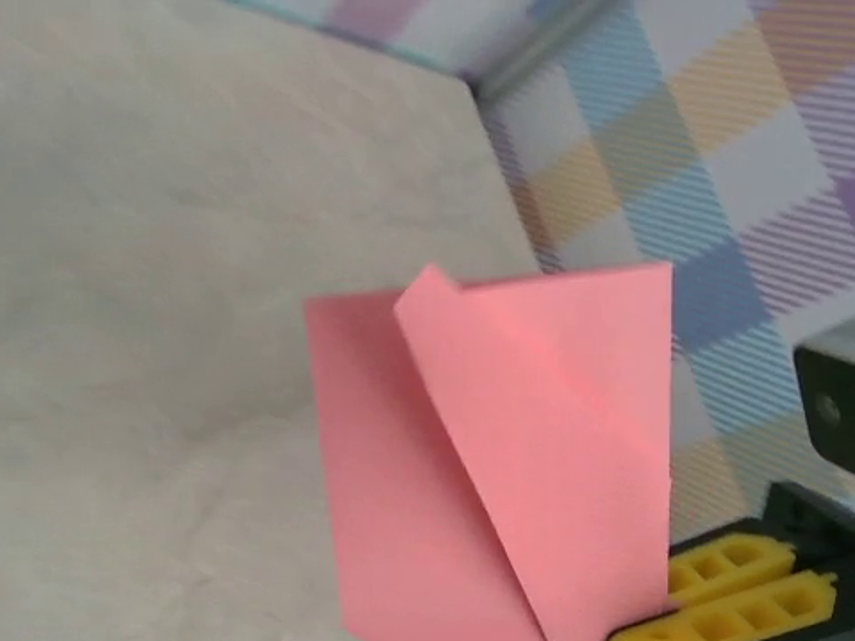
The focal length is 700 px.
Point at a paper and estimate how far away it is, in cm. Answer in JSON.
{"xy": [493, 416], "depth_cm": 17.0}
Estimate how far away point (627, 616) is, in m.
0.204
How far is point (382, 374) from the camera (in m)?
0.177
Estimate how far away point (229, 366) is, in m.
0.435
